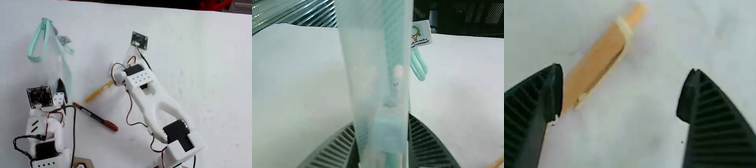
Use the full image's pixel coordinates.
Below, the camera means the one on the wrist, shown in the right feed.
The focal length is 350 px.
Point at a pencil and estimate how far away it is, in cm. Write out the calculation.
Pixel: (603, 54)
Edge pixels: (590, 49), (611, 67)
Size in the image = sqrt((611 - 590)**2 + (67 - 49)**2) = 28 px
True size ~ 1.4 cm
Depth = focal length * true size / size in the image = 350 * 1.4 / 28 = 17.5 cm
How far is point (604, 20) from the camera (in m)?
0.17
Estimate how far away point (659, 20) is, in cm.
16.5
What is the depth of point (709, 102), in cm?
10.9
